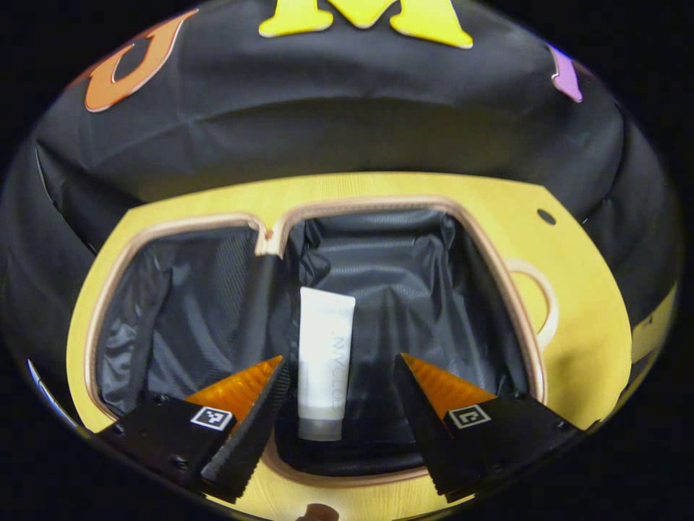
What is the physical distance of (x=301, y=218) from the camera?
0.25m

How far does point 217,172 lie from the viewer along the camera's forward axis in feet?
1.13

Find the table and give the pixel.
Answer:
[578, 318]

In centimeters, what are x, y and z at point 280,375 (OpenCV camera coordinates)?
(-4.2, 8.2, 12.2)

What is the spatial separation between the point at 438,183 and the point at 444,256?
0.21 meters

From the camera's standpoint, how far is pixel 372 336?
208 mm

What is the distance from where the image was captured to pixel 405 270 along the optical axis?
0.809 ft

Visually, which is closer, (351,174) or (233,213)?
(233,213)

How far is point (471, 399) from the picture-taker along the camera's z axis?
7.6 cm

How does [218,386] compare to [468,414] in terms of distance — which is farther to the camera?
[218,386]

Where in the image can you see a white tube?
(324, 362)

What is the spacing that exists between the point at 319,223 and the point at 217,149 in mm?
261

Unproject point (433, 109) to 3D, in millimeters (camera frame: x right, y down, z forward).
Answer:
(138, -274, 271)

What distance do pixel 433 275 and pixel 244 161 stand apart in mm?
362

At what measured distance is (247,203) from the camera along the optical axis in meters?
0.35

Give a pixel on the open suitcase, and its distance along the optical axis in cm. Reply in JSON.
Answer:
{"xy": [390, 289], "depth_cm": 23.6}

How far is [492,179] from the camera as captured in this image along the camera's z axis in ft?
1.31

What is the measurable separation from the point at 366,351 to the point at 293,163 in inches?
13.61

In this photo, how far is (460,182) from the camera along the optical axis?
1.253ft

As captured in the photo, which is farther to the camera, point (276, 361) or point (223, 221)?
point (223, 221)
